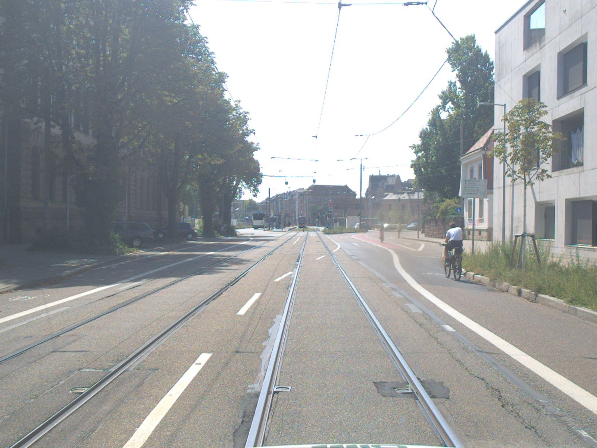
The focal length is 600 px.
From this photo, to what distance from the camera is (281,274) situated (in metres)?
17.9

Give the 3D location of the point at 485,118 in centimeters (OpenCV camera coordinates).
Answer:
(2414, -1295, 7667)

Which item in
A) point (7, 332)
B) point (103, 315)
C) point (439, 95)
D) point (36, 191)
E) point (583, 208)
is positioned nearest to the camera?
point (7, 332)

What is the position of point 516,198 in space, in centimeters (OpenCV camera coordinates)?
(1273, -140, 3451)

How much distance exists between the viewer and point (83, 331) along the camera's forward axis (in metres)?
8.78

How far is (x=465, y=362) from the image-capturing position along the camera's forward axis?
22.3ft

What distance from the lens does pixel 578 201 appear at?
88.5 feet

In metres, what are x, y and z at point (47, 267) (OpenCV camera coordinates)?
(-8.42, 1.41, 20.73)

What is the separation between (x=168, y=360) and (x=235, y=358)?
0.76 metres

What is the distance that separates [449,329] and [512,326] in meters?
1.31

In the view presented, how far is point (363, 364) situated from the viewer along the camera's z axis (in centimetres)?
668

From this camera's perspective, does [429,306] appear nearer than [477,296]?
Yes

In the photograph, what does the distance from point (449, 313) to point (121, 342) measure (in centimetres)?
555

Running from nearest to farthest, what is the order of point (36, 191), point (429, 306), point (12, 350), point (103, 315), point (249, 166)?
1. point (12, 350)
2. point (103, 315)
3. point (429, 306)
4. point (36, 191)
5. point (249, 166)

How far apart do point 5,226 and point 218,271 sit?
19462mm

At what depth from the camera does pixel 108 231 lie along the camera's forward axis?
96.8 feet

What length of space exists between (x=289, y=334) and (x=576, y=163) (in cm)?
2560

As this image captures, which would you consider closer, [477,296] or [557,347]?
[557,347]

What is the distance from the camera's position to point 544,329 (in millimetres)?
9143

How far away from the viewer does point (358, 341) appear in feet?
26.3

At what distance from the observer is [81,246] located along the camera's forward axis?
2886cm

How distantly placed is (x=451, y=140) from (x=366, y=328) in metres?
67.5

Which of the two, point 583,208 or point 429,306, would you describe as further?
point 583,208
